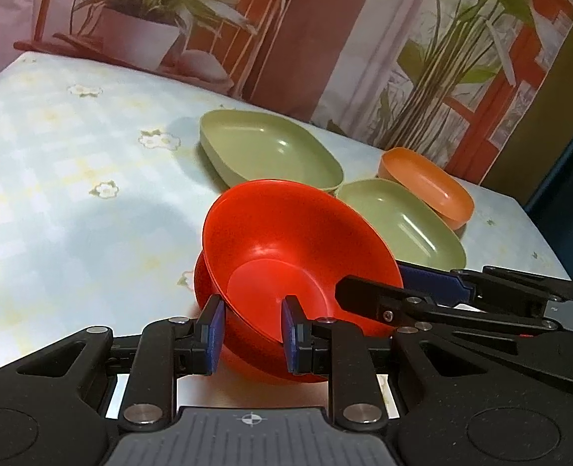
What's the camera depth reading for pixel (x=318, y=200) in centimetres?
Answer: 21.0
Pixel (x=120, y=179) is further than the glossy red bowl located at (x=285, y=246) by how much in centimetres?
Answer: 8.1
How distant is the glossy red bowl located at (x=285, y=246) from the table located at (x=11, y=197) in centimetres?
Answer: 21.4
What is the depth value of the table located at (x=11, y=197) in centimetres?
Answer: 23.1
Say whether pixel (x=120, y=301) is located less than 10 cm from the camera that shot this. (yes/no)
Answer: No.
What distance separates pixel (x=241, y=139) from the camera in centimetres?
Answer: 39.7
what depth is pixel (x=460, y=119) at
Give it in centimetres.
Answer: 61.5
